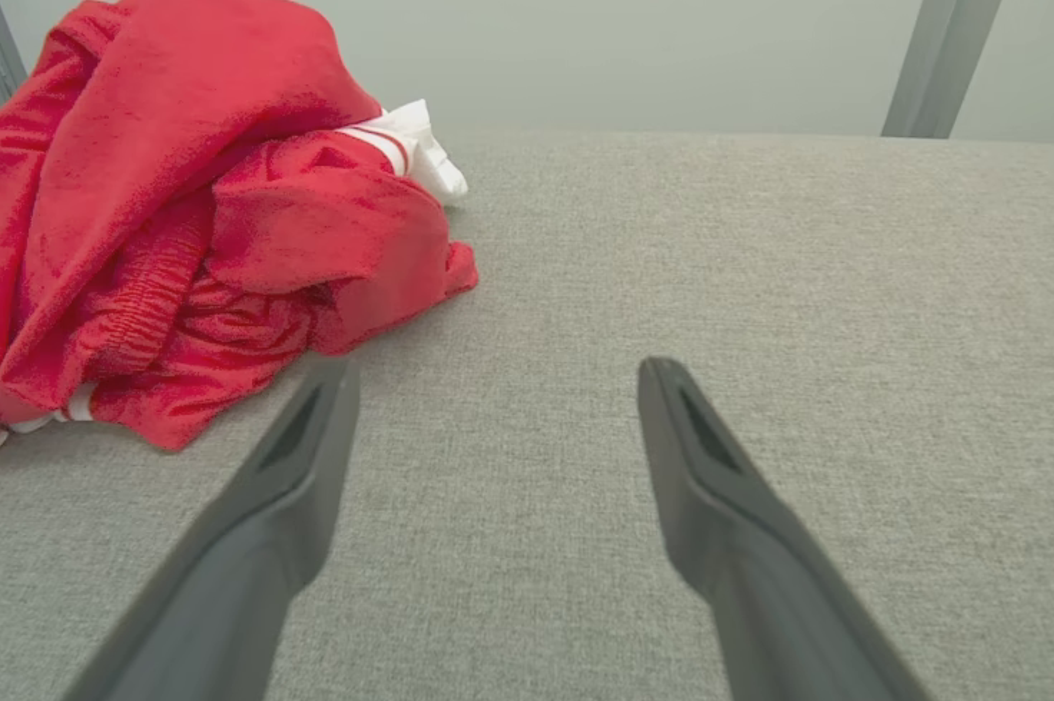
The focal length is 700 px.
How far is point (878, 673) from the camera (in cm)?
5.9
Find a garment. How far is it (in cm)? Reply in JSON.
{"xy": [175, 221], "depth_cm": 25.3}
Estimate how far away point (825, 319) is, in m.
0.292
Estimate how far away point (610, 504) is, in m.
0.231
